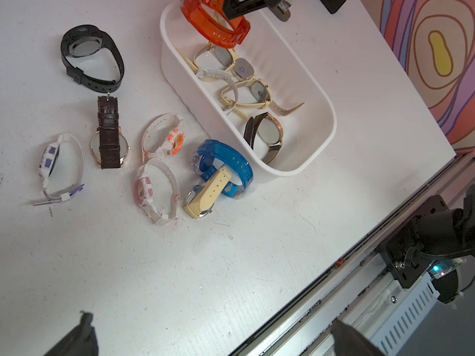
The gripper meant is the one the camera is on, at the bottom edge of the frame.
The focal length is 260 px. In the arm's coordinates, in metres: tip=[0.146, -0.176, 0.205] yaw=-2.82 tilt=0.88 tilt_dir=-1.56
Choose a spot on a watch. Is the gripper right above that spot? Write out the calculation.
Watch: pixel (83, 39)
Where the gripper would land: (145, 310)
Offset right in the image ≈ -0.093 m
Offset up in the image ≈ 0.265 m
Image right, in the arm's axes = (cos(yaw), sin(yaw)) = (cos(-2.82), sin(-2.82)) = (-0.949, -0.316)
Image up, in the arm's axes = (-sin(yaw), cos(yaw)) = (0.316, -0.949)
Move = offset right × image right + offset up × image up = -0.093 × (-0.949, -0.316) + 0.265 × (0.316, -0.949) = (0.172, -0.222) m
Goal = tip + move = (0.146, -0.176) + (0.172, -0.222) = (0.318, -0.398) m
Length of the move = √(0.172² + (-0.222)²) = 0.281 m
Lined up (within 0.02 m)? 0.281 ≥ 0.02, so no
